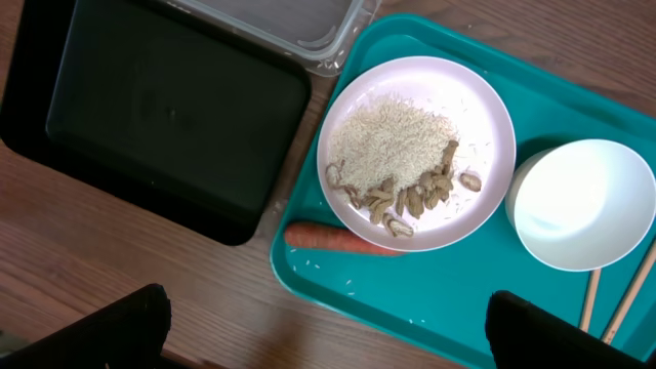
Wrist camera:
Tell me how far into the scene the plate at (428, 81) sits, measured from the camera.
I'd say 31.2 centimetres.
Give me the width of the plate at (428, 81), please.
About 18.6 centimetres, judging by the image.
